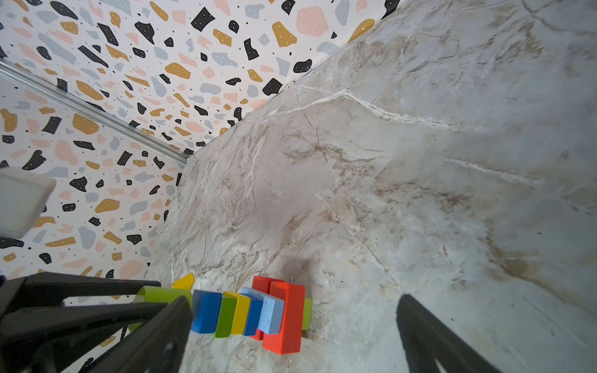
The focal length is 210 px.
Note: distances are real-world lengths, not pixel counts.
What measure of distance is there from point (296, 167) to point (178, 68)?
0.428 m

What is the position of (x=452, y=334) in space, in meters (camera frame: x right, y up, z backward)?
(0.051, -0.046, -0.071)

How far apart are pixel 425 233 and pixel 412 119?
13.0 centimetres

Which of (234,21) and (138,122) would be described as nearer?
(234,21)

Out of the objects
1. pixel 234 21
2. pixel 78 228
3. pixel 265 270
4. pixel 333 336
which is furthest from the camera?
pixel 78 228

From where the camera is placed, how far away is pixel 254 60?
19.52 inches

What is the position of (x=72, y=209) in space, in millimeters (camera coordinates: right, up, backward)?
(-674, -66, -619)

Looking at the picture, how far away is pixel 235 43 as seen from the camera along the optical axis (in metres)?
0.469

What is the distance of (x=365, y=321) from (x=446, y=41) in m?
0.320

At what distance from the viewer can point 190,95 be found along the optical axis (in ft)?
1.988

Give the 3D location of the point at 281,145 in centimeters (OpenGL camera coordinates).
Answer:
(-3.3, 7.6, -42.2)

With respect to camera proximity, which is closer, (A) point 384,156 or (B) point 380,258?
(B) point 380,258

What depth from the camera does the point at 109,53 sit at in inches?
20.30

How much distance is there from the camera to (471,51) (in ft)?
0.788

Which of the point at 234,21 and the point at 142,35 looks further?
the point at 142,35

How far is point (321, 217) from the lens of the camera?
0.290 meters

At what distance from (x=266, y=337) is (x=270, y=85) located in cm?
51.4

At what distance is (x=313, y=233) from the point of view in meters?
0.289

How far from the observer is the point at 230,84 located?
0.560 metres

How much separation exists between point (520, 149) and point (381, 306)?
0.572 ft

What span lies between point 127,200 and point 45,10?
487mm

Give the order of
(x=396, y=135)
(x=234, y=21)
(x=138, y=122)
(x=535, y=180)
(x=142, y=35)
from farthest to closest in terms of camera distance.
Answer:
(x=138, y=122) > (x=142, y=35) > (x=234, y=21) > (x=396, y=135) > (x=535, y=180)

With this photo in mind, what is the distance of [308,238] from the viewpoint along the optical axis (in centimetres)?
29.1
